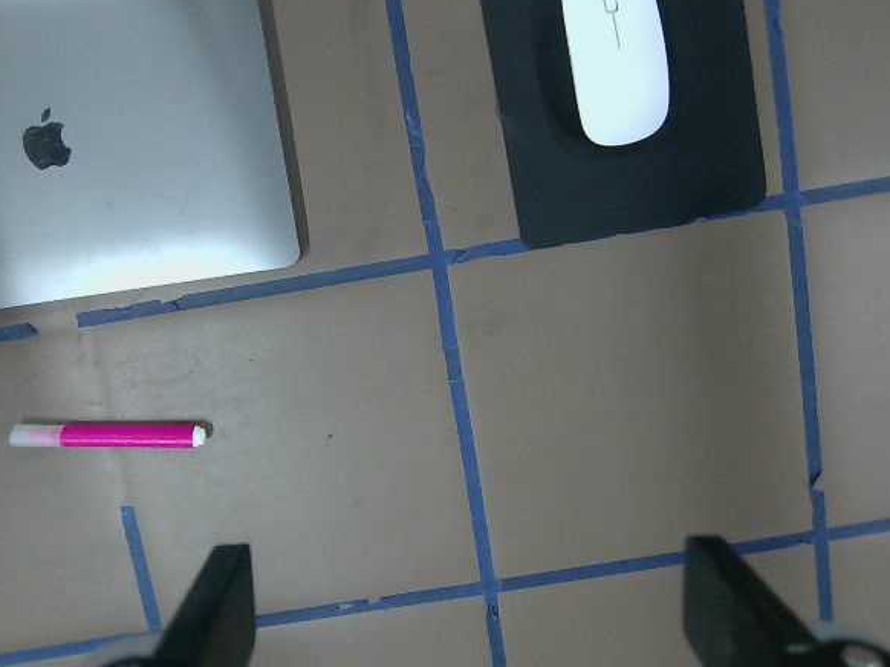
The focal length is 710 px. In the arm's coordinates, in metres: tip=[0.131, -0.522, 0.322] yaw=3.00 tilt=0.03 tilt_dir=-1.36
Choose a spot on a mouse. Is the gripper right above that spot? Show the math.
Mouse: pixel (613, 28)
Where the gripper would land: (438, 350)
Gap right in the image ~ 0.110 m
Gap up in the image ~ 0.200 m
Image right, in the arm's axes = (cos(yaw), sin(yaw)) = (cos(3.00), sin(3.00)) = (-0.990, 0.141)
Image up, in the arm's axes = (-sin(yaw), cos(yaw)) = (-0.141, -0.990)
Move = gap right * image right + gap up * image up = 0.110 * (-0.990, 0.141) + 0.200 * (-0.141, -0.990) = (-0.137, -0.182) m
Target = tip + move = (0.131, -0.522) + (-0.137, -0.182) = (-0.006, -0.704) m
Distance to move = sqrt((-0.137)**2 + (-0.182)**2) = 0.228 m
Lined up (within 0.02 m)? 0.228 >= 0.02, so no
